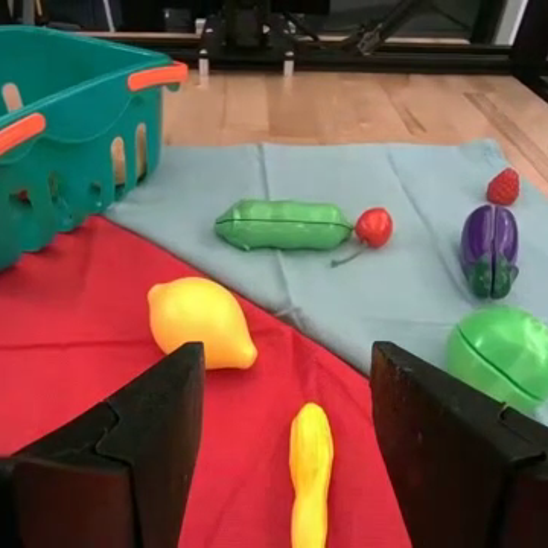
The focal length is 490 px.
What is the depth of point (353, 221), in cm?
35.4
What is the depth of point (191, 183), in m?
0.39
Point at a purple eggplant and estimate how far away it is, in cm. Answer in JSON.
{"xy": [489, 238], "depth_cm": 29.6}
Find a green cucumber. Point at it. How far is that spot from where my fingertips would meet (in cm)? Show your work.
Where the fingertips would meet: pixel (290, 365), depth ~ 11.0 cm
Green cucumber: pixel (262, 223), depth ~ 31.4 cm
Ahead = object depth - fingertip depth = 31.4 - 11.0 = 20.4 cm
Right of the fingertips ~ 0.1 cm
Down from the fingertips ~ -5.5 cm
Total distance = sqrt(ahead**2 + right**2 + down**2) = sqrt(20.4**2 + 0.1**2 + (-5.5)**2) = 21.1 cm
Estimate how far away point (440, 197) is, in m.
0.38
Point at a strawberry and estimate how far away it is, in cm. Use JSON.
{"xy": [506, 183], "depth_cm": 36.8}
